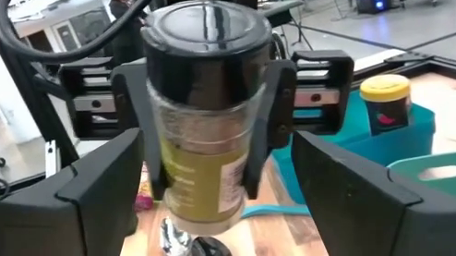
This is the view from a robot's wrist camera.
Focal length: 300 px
the black lid at (206, 35) grip opening - 0.039 metres
camera-to-black lid at (206, 35) distance - 0.096 metres
